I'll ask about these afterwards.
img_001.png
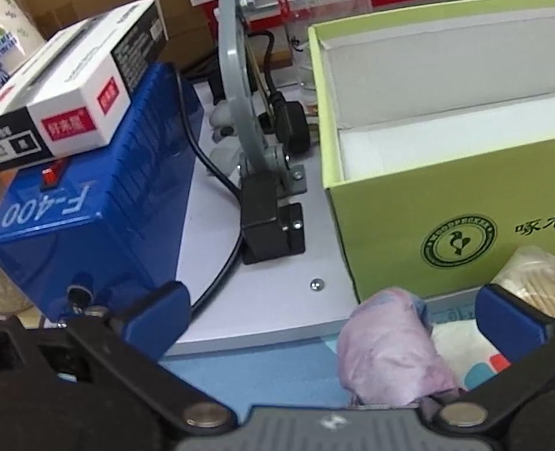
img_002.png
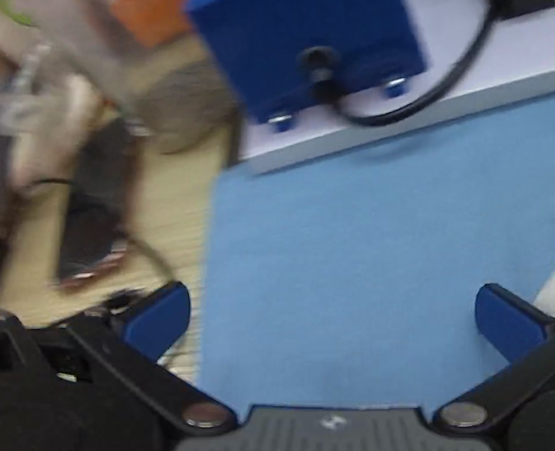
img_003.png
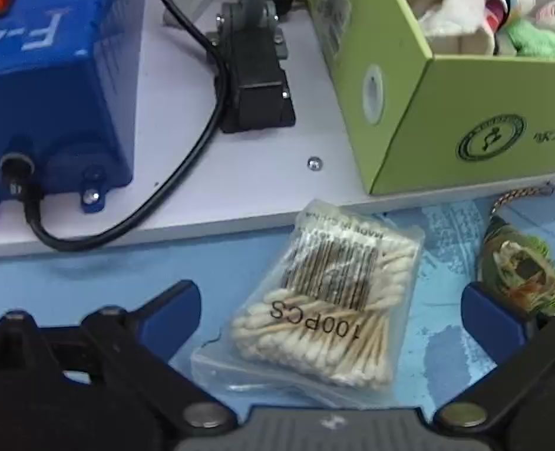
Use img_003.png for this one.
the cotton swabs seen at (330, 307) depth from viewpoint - 16.6 cm
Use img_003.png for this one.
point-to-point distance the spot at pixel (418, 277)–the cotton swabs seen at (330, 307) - 6.1 cm
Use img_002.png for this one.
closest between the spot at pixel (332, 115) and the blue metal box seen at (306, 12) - The blue metal box seen at (306, 12)
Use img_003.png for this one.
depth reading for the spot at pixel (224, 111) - 21.2 cm
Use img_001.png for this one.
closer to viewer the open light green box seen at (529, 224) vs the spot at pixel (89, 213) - The open light green box seen at (529, 224)
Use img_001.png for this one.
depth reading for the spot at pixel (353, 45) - 26.6 cm
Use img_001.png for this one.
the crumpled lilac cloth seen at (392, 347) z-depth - 12.9 cm
